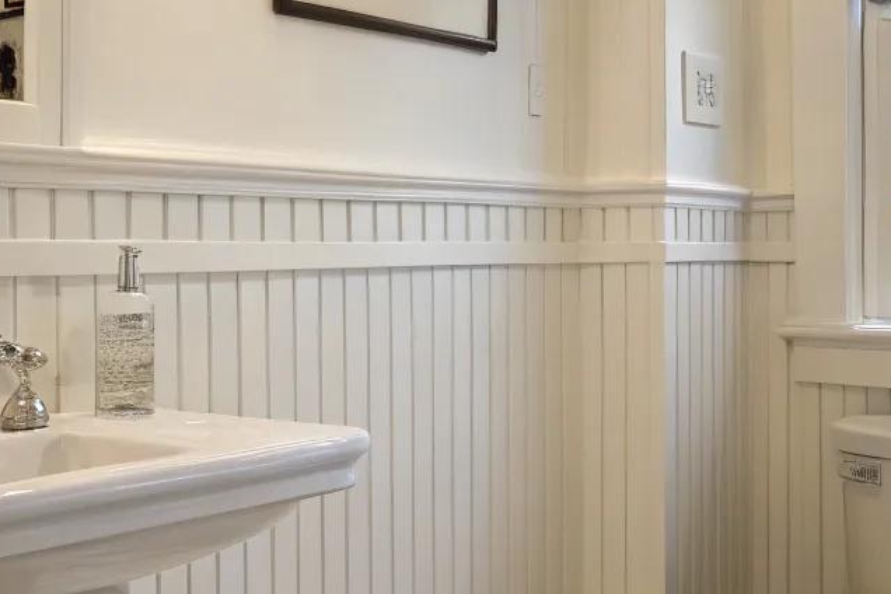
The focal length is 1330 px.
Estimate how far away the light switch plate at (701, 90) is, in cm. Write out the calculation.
Endpoints: (701, 53), (700, 127)
Actual size ≈ 14.1 cm
Apparent size = √((701 - 700)² + (127 - 53)²) = 74 px
Depth = focal length × actual size / apparent size = 1330 × 14.1 / 74 = 253.4 cm
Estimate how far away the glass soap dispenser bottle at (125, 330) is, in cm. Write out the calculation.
Endpoints: (125, 244), (124, 417)
Actual size ≈ 21.1 cm
Apparent size = √((125 - 124)² + (417 - 244)²) = 173 px
Depth = focal length × actual size / apparent size = 1330 × 21.1 / 173 = 162.2 cm
